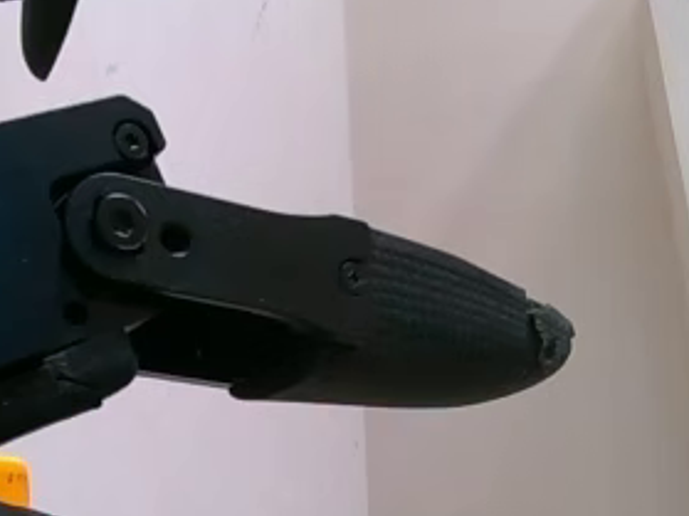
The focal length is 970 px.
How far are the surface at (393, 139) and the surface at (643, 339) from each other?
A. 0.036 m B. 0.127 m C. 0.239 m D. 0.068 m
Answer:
C
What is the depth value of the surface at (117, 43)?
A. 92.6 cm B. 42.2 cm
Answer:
B
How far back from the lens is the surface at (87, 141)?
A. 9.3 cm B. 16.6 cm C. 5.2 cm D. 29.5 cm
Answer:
A
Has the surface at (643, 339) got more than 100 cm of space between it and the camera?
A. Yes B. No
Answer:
B
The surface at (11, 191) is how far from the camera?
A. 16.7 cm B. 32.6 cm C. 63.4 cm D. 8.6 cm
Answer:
D
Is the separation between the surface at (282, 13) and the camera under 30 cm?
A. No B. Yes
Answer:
A
